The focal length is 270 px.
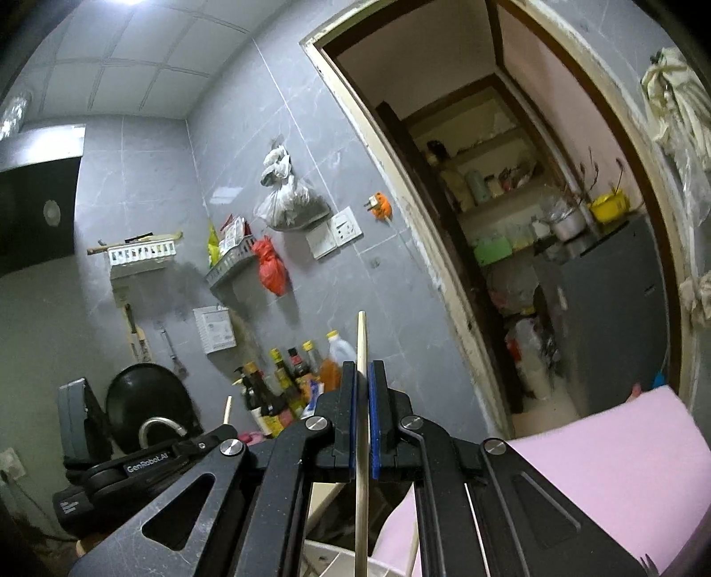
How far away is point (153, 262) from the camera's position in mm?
719

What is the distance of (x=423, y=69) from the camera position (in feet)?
4.765

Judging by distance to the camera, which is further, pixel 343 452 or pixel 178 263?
pixel 178 263

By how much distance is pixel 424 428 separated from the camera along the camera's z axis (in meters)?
0.073

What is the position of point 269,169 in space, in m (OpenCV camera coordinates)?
(-0.256, -0.381, 0.707)

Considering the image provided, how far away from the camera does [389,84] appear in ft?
5.111

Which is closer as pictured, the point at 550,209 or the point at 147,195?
the point at 147,195

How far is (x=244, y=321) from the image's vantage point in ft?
3.340

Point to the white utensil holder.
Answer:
(329, 564)

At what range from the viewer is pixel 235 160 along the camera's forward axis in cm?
89.2

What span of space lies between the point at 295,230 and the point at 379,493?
2.978ft

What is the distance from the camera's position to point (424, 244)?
66.5cm

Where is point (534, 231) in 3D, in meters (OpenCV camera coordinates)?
(1.154, -0.449, 1.472)

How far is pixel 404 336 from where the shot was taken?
736 millimetres

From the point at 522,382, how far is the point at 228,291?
166.6cm

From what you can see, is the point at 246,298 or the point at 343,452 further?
the point at 246,298

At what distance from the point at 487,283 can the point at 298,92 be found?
1.612 m

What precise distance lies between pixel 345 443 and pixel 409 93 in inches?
87.29
